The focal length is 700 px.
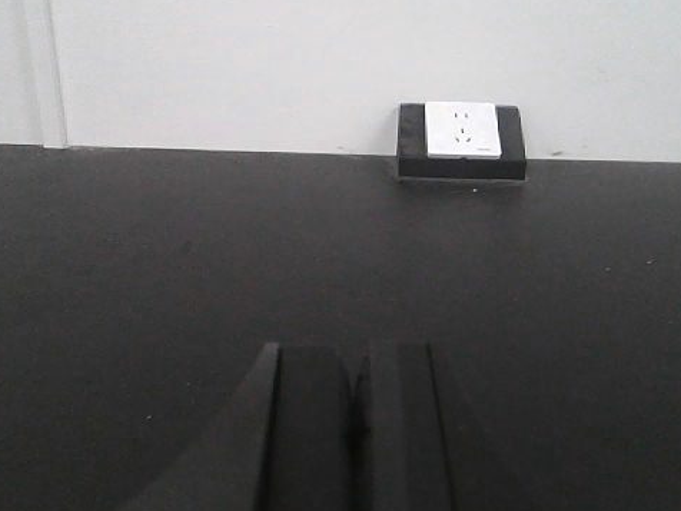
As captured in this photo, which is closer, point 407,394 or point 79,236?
point 407,394

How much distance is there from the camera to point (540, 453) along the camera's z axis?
1.261ft

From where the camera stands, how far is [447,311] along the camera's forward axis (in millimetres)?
522

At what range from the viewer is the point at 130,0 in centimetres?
81.3

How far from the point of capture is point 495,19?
807mm

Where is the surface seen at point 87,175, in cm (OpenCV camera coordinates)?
(-27.7, -8.8, 78.2)

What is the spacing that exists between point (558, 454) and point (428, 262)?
0.24m

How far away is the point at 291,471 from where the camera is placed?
8.9 cm

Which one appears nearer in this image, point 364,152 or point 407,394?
point 407,394

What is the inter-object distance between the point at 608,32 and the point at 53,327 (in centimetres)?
67.2

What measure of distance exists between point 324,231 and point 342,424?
55.9 cm

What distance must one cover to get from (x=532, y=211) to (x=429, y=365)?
2.069 ft

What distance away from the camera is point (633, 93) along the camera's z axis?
32.99 inches

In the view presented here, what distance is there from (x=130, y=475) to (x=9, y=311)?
20.7 centimetres

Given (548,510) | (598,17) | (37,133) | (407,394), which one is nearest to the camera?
(407,394)

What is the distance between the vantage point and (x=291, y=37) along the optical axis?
82.5cm

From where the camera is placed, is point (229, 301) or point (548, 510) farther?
point (229, 301)

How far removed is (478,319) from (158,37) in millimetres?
542

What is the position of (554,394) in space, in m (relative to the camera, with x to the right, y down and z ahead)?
(0.129, 0.084, 0.433)

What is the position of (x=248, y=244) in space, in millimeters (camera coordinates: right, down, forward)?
(-81, -10, 627)

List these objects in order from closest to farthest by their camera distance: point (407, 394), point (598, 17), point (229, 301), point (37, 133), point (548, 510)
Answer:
point (407, 394), point (548, 510), point (229, 301), point (598, 17), point (37, 133)

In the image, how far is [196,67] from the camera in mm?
845

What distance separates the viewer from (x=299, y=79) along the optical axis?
2.776 ft
